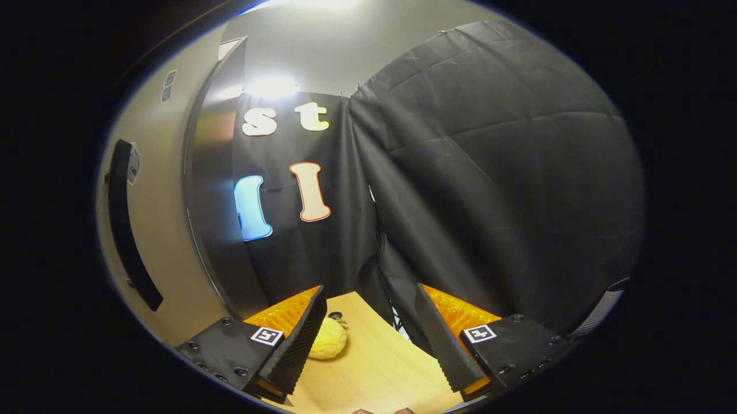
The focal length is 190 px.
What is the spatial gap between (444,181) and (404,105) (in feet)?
1.470

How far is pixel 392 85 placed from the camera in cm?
72.4

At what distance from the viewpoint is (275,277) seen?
67.1 centimetres

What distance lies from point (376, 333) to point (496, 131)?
2.757 ft

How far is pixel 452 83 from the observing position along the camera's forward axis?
0.474m

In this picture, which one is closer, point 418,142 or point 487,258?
point 487,258

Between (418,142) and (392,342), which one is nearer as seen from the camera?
(392,342)

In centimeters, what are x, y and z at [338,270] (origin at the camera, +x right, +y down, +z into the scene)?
(-15.7, 34.1, 88.0)

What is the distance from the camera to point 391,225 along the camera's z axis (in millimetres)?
907

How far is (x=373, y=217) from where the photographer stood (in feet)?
3.256

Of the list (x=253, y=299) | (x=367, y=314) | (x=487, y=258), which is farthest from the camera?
(x=367, y=314)

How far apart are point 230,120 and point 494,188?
0.853 metres

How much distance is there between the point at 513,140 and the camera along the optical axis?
381 mm

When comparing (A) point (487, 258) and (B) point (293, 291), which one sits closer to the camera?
(A) point (487, 258)

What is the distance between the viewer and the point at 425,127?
0.645 m

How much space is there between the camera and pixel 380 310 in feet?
3.149

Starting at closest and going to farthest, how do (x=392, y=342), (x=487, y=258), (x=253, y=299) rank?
1. (x=253, y=299)
2. (x=392, y=342)
3. (x=487, y=258)

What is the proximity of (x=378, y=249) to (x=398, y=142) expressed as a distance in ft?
2.095

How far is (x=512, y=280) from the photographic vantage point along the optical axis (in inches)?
17.31

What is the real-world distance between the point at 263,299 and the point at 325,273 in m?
0.376

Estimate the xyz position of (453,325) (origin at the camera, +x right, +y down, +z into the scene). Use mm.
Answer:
(49, 76, 79)

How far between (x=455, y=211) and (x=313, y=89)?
4.528ft

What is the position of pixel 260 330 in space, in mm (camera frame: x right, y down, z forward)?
(-57, 71, 64)
